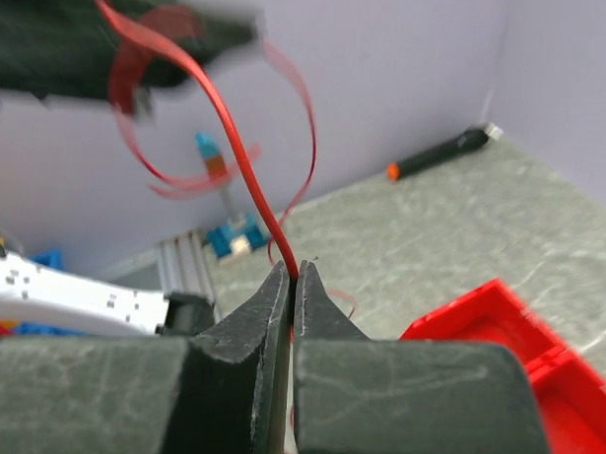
- Does the spot at x=406, y=92 or the red tray near x=490, y=323 sit farther from the camera?
= spot at x=406, y=92
- Depth of the spot at x=159, y=235 from the viewer? [cm]
= 78.8
- Can you tell how far the spot at x=21, y=193 is from the camera? [cm]
= 62.9
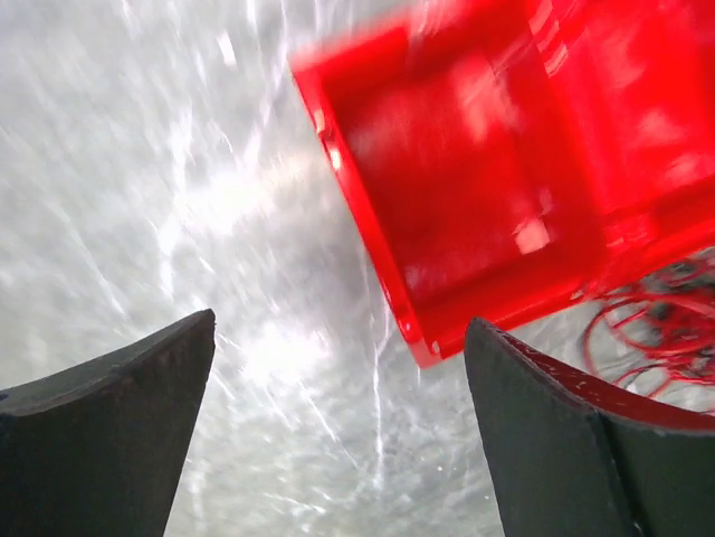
- Does the spot at x=479, y=406 or the tray near x=503, y=190 sit farther from the camera?
= tray near x=503, y=190
- Depth of the spot at x=163, y=496 from the viewer? [cm]
= 11.2
- Can you tell how far the spot at x=191, y=93 is from the camera? [cm]
= 26.6
